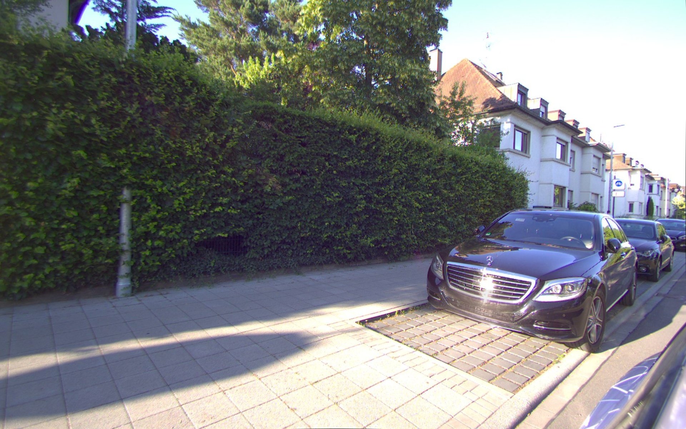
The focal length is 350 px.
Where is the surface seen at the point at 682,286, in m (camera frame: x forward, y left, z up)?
(7.76, -7.53, -1.60)

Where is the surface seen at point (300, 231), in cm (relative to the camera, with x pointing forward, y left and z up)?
(657, 70, -37)

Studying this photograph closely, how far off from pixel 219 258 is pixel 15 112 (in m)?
3.02

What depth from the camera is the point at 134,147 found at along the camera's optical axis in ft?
15.4

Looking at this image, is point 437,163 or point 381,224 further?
point 437,163

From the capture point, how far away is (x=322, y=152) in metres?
6.58

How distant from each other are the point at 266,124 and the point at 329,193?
1.67m

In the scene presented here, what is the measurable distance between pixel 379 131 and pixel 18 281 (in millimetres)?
6202

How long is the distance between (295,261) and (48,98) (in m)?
4.17

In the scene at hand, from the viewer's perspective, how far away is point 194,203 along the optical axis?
522 centimetres

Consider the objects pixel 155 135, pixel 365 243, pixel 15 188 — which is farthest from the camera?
pixel 365 243

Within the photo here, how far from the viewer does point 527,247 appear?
4.32m

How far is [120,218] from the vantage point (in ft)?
15.3

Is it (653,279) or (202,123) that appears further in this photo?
(653,279)

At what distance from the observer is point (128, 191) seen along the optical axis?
4.62 meters

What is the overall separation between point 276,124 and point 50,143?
3115 millimetres

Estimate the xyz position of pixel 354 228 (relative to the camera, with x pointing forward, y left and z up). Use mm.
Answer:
(7352, -335, -365)

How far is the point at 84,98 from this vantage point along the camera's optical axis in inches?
165

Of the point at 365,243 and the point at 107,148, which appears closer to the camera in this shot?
the point at 107,148

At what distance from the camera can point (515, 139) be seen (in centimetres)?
2007

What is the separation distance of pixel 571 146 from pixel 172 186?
27.2 m

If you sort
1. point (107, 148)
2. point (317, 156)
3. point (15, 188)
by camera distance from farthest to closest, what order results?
point (317, 156) → point (107, 148) → point (15, 188)

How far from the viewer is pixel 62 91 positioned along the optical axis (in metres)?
4.07
